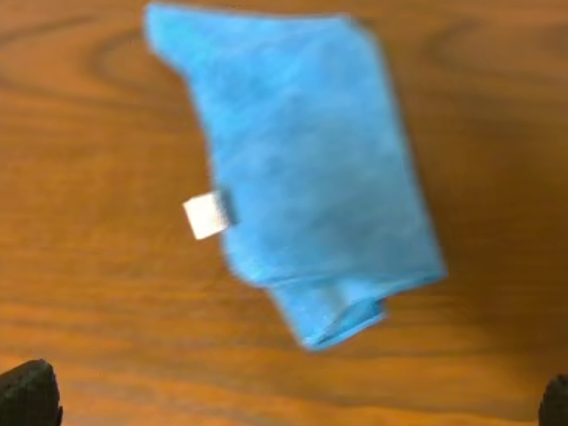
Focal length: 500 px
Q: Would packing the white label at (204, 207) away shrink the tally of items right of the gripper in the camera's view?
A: no
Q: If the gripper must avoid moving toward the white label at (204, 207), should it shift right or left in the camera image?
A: right
